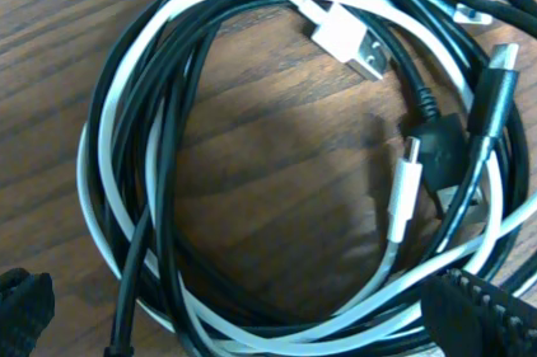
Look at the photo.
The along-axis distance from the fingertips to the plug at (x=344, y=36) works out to 2 in.
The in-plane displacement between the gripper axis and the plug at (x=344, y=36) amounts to 1 in to the right and 2 in up.
